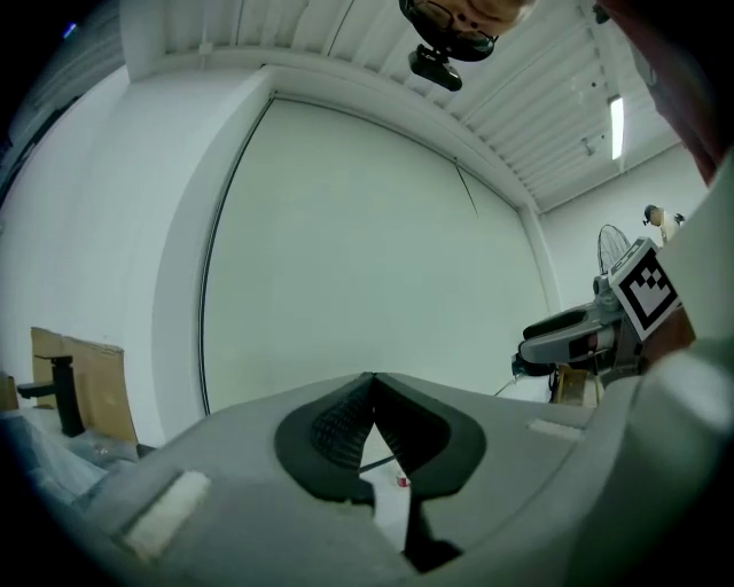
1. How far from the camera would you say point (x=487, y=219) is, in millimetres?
1395 mm
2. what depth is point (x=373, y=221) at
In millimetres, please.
779 mm
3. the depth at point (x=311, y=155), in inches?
28.4 in
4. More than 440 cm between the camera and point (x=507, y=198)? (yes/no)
No
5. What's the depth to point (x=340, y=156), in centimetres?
79.7 cm
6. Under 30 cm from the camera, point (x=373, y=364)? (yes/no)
No
